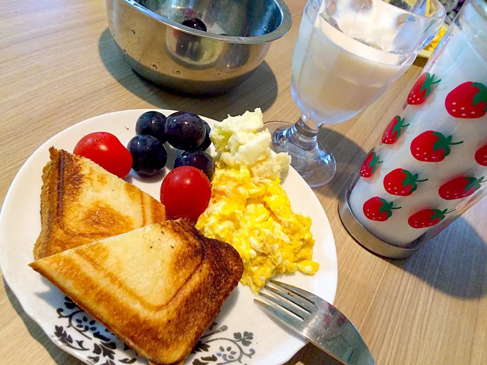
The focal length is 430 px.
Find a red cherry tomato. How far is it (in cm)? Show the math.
Location: (105, 152)
Endpoints: (80, 139), (131, 167)
Apparent size = √((131 − 80)² + (167 − 139)²) = 58 px
Real size ≈ 3.8 cm
Distance from the camera = focal length × real size ÷ apparent size = 430 × 3.8 ÷ 58 = 28.2 cm
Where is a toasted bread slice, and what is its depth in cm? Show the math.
Location: (88, 205)
Endpoints: (41, 204), (164, 207)
Apparent size = √((164 − 41)² + (207 − 204)²) = 123 px
Real size ≈ 7.4 cm
Distance from the camera = focal length × real size ÷ apparent size = 430 × 7.4 ÷ 123 = 25.9 cm
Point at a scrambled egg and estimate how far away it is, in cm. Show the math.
Location: (255, 204)
Endpoints: (228, 117), (275, 272)
Apparent size = √((275 − 228)² + (272 − 117)²) = 162 px
Real size ≈ 11.0 cm
Distance from the camera = focal length × real size ÷ apparent size = 430 × 11.0 ÷ 162 = 29.2 cm
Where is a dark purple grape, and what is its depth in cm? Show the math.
Location: (147, 154)
Endpoints: (136, 135), (157, 172)
Apparent size = √((157 − 136)² + (172 − 135)²) = 43 px
Real size ≈ 2.9 cm
Distance from the camera = focal length × real size ÷ apparent size = 430 × 2.9 ÷ 43 = 29.0 cm
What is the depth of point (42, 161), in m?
0.272
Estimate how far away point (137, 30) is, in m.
0.338
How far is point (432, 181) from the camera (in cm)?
27.6
